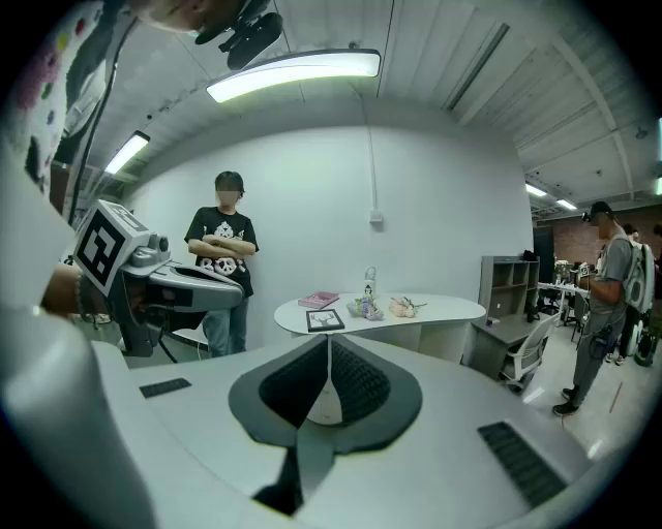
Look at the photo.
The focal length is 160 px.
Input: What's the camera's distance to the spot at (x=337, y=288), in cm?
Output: 115.1 cm.
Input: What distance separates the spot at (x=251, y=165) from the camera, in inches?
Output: Somewhere near 45.8 in.
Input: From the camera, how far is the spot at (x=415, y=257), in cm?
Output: 109.8 cm from the camera.
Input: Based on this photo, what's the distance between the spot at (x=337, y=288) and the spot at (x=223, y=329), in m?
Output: I'd say 0.856 m.
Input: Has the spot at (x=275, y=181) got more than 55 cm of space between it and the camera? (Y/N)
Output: Y
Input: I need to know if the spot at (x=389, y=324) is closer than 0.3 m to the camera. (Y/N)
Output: N
